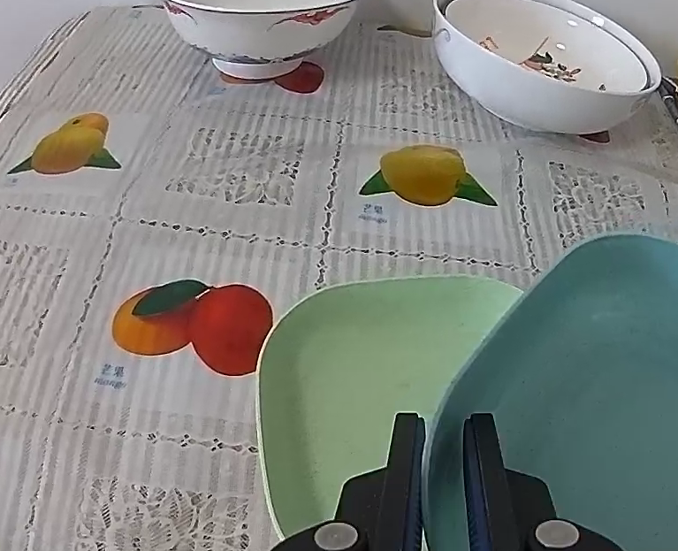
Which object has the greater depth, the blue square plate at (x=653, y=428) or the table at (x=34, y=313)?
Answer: The table.
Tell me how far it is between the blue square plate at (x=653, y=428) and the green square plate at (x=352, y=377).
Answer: Roughly 5.7 in.
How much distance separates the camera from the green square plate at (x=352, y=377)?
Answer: Roughly 9.8 in.
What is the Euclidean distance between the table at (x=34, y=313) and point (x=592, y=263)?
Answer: Roughly 10.6 in.
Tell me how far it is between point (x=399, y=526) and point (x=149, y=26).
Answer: Roughly 19.8 in.
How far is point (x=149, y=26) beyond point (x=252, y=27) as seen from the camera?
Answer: Roughly 4.7 in.
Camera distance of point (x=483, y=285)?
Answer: Roughly 9.9 in.
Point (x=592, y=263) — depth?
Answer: Roughly 5.6 in.
